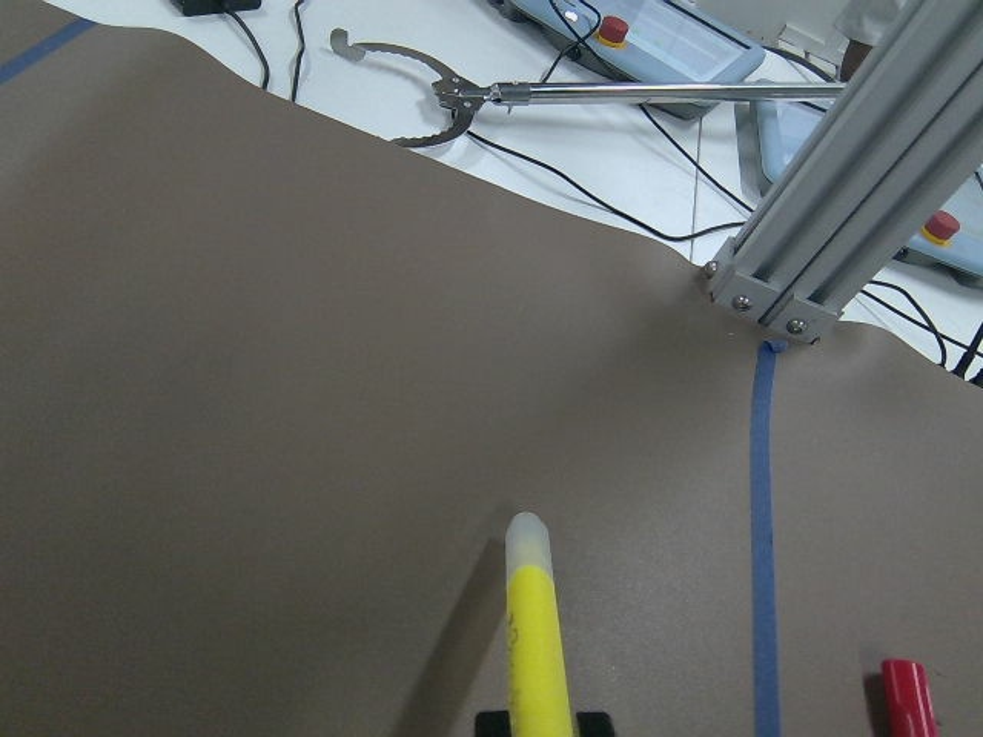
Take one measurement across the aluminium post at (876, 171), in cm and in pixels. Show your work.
Actual size ≈ 6.5 cm
Opposite edges: (817, 127), (932, 213)
Size in pixels = √((932 − 817)² + (213 − 127)²) = 144 px
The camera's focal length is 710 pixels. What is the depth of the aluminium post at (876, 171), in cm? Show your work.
Distance from the camera = focal length × actual size / size in pixels = 710 × 6.5 / 144 = 32.0 cm
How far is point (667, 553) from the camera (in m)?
0.281
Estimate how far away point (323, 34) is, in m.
0.651
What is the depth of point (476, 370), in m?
0.311
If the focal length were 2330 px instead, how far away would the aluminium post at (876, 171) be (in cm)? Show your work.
Distance from the camera = focal length × actual size / size in pixels = 2330 × 6.5 / 144 = 105.2 cm
